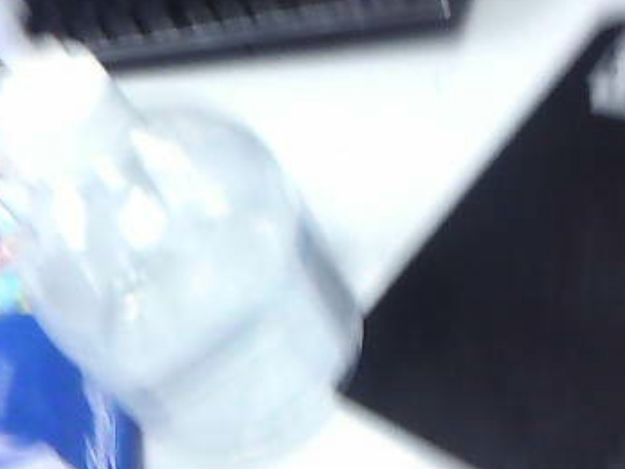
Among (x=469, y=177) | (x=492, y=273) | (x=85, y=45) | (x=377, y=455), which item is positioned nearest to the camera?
(x=377, y=455)

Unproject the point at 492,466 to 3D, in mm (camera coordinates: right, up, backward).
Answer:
(49, -63, -227)

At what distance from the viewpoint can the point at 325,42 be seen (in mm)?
384

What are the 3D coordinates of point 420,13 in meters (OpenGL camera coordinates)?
(0.047, 0.095, -0.351)

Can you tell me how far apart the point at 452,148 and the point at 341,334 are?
0.101 meters

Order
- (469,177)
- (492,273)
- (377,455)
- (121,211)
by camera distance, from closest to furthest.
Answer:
1. (121,211)
2. (377,455)
3. (492,273)
4. (469,177)

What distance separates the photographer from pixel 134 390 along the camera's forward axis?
0.231 m

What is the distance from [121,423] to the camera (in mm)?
268

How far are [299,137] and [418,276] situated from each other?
10.6cm

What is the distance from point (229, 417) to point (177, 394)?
0.018 metres

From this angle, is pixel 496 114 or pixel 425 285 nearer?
pixel 425 285

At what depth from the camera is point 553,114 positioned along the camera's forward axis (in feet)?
1.013

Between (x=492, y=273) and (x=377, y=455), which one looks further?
(x=492, y=273)

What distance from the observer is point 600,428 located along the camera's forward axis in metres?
0.223

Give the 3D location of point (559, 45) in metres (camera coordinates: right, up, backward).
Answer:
(0.102, 0.078, -0.336)

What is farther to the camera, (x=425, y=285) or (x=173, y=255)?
(x=425, y=285)

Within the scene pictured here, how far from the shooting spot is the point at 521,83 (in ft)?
1.078

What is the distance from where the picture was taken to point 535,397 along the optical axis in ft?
0.771

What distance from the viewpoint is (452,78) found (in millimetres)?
346

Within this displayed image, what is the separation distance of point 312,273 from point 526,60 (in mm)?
155

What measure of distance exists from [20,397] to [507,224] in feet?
0.538

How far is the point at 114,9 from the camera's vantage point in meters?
0.422

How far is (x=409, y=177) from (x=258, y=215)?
110mm
